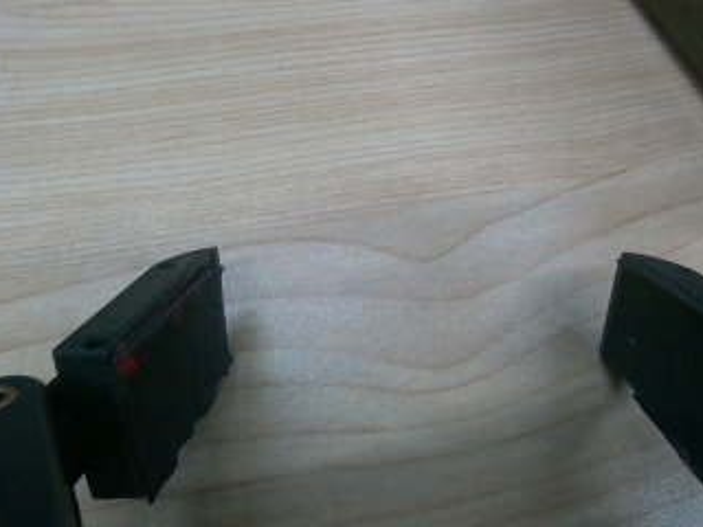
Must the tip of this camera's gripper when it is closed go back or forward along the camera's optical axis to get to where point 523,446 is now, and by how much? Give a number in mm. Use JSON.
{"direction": "back", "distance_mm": 22}

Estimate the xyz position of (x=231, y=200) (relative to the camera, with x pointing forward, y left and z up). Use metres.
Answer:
(0.120, 0.030, 0.016)

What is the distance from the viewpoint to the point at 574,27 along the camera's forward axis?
144mm

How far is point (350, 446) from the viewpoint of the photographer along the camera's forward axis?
0.303ft

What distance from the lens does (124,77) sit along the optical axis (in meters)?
0.14

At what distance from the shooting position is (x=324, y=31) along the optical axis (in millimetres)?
146

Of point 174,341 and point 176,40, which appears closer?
point 174,341

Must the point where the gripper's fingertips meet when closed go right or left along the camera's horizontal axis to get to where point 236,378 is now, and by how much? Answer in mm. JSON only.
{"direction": "left", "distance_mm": 38}

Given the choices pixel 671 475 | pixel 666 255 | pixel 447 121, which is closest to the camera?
pixel 671 475

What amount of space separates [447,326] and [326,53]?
0.295ft

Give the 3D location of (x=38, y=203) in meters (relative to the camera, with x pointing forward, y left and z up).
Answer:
(0.122, 0.078, 0.015)

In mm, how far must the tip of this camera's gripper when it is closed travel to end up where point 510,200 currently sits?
34

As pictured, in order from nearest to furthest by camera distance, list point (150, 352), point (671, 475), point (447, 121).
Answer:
1. point (150, 352)
2. point (671, 475)
3. point (447, 121)

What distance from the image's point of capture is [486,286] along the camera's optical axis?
0.11 metres

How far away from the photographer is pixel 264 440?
94mm

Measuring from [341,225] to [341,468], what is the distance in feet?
0.18

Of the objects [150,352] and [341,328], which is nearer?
[150,352]

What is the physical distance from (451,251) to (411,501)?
0.05m

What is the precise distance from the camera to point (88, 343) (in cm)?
6.3

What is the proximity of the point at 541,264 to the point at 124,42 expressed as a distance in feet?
0.45

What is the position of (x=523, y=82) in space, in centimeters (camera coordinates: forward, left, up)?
(13.4, -4.9, 5.2)

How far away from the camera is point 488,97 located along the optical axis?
13.2 cm

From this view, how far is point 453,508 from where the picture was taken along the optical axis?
0.09 metres

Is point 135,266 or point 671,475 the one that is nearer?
point 671,475

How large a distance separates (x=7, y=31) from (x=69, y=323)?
0.10 meters

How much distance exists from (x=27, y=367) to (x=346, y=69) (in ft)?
0.36

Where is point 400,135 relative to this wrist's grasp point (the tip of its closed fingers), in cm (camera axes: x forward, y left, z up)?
(1.4, 0.1, 4.2)
